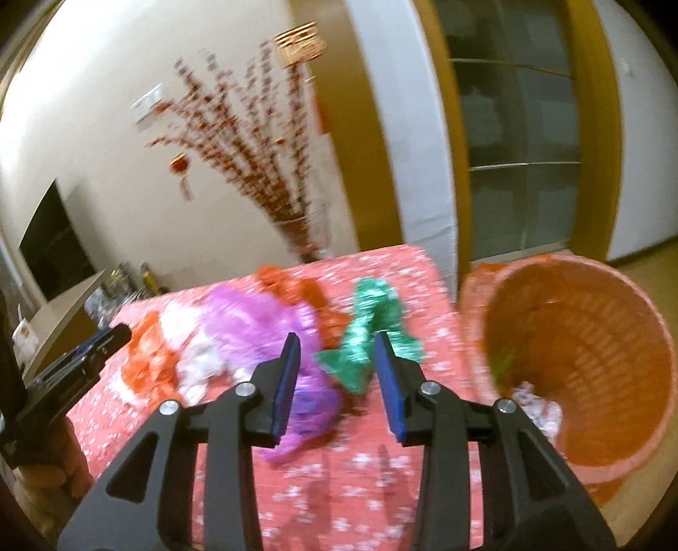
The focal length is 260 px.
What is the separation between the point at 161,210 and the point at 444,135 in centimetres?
108.9

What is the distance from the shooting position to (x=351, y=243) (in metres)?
0.924

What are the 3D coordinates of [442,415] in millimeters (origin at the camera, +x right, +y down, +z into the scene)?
(30, 40, 63)

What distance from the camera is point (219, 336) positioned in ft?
0.668

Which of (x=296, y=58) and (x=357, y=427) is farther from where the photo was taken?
(x=296, y=58)

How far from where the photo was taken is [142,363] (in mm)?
251

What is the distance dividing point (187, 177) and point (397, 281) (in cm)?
87.5

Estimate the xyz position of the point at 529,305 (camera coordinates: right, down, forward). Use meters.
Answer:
(0.258, 0.038, 0.280)

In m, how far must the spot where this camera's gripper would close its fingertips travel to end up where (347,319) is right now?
0.137

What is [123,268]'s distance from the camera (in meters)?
0.993

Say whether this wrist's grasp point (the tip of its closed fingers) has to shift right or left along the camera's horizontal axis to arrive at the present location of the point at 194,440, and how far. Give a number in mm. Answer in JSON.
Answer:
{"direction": "left", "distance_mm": 44}

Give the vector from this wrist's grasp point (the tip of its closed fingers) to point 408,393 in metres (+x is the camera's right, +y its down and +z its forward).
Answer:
(0.022, 0.001, -0.053)

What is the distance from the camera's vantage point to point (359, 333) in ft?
0.750

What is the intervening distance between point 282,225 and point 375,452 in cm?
46.1

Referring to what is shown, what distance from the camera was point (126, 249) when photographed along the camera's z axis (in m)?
0.982

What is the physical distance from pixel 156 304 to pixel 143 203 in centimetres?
71.0

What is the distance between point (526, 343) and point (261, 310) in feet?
1.194

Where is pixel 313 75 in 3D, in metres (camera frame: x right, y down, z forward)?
(-0.068, -0.585, 0.588)

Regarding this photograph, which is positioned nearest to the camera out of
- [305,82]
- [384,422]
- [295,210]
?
[384,422]

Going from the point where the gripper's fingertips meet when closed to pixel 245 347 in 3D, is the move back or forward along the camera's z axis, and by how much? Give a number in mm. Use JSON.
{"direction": "forward", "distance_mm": 72}

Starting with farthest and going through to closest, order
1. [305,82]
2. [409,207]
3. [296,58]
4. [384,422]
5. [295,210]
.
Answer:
1. [409,207]
2. [305,82]
3. [295,210]
4. [296,58]
5. [384,422]

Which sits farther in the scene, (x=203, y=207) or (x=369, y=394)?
(x=203, y=207)

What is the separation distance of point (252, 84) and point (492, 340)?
0.862 meters

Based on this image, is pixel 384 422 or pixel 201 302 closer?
pixel 384 422

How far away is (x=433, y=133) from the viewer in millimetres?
680

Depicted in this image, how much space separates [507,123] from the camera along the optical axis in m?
0.849

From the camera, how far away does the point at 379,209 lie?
832mm
